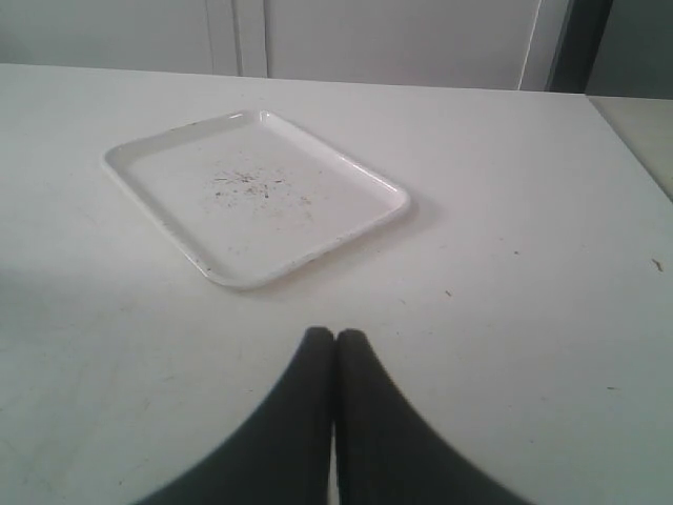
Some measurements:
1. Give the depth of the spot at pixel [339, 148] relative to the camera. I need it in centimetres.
54.4 centimetres or so.
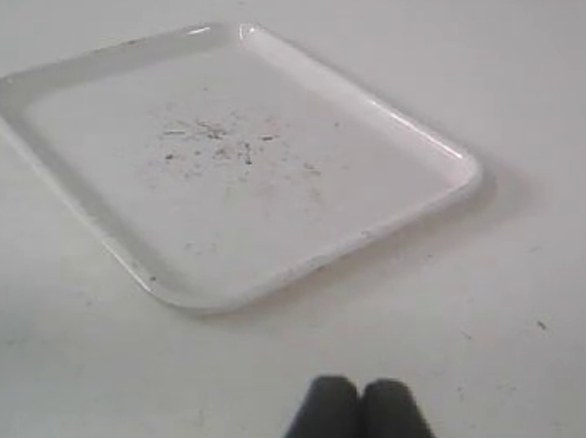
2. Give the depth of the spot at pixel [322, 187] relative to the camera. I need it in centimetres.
44.5 centimetres or so.
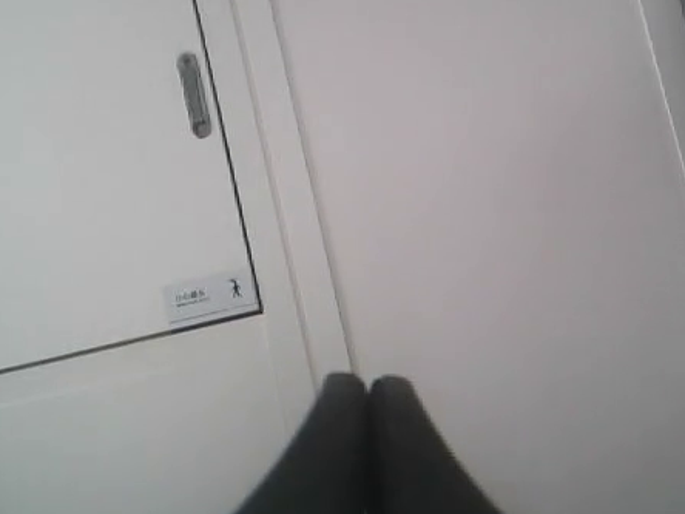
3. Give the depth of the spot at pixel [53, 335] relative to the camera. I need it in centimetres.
132.6 centimetres or so.
